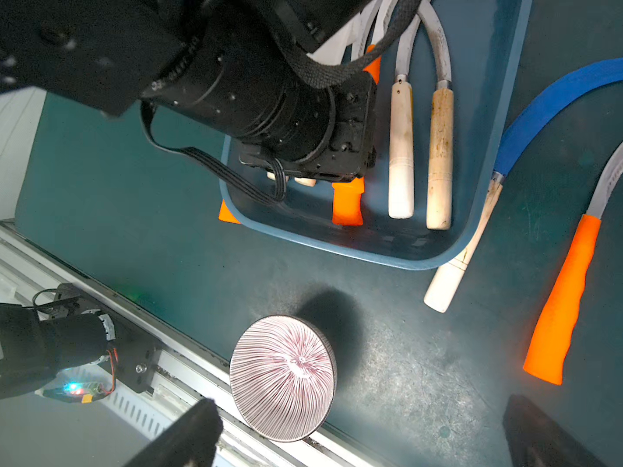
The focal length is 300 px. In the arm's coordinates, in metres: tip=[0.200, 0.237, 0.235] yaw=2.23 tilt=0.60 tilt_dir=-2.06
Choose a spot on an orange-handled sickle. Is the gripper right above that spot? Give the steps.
Orange-handled sickle: pixel (560, 314)
Spot straight below the gripper: (411, 318)
Gap right in the image ≈ 0.134 m
Gap up in the image ≈ 0.011 m
Image right, in the arm's axes = (cos(yaw), sin(yaw)) = (cos(2.23), sin(2.23)) = (-0.612, 0.790)
Image up, in the arm's axes = (-sin(yaw), cos(yaw)) = (-0.790, -0.612)
Move = gap right × image right + gap up × image up = 0.134 × (-0.612, 0.790) + 0.011 × (-0.790, -0.612) = (-0.091, 0.099) m
New position = tip + move = (0.200, 0.237) + (-0.091, 0.099) = (0.109, 0.336) m
Length of the move = √((-0.091)² + 0.099²) = 0.134 m
Lined up (within 0.02 m)? 0.134 ≥ 0.02, so no
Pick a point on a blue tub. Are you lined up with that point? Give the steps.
Blue tub: pixel (484, 20)
Spot straight below the gripper: (411, 318)
Gap right in the image ≈ 0.077 m
Gap up in the image ≈ 0.287 m
Image right, in the arm's axes = (cos(yaw), sin(yaw)) = (cos(2.23), sin(2.23)) = (-0.612, 0.790)
Image up, in the arm's axes = (-sin(yaw), cos(yaw)) = (-0.790, -0.612)
Move = gap right × image right + gap up × image up = 0.077 × (-0.612, 0.790) + 0.287 × (-0.790, -0.612) = (-0.274, -0.115) m
New position = tip + move = (0.200, 0.237) + (-0.274, -0.115) = (-0.074, 0.122) m
Length of the move = √((-0.274)² + (-0.115)²) = 0.297 m
Lined up (within 0.02 m)? 0.297 ≥ 0.02, so no
